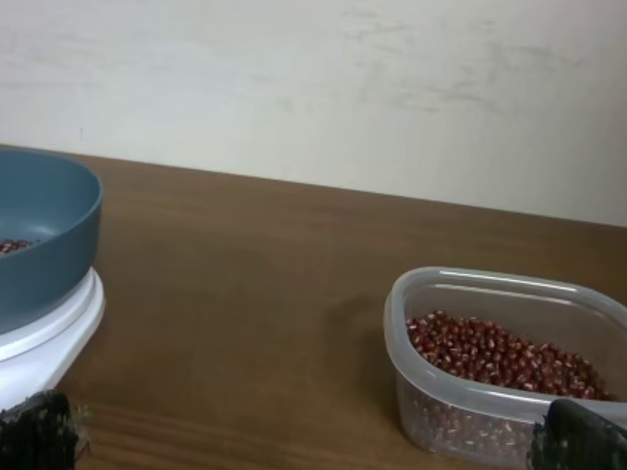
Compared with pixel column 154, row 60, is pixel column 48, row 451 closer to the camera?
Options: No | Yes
Yes
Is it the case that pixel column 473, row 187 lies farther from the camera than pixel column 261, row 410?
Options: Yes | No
Yes
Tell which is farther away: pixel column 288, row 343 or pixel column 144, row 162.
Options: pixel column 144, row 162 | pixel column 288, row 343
pixel column 144, row 162
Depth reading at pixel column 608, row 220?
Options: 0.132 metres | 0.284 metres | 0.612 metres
0.612 metres
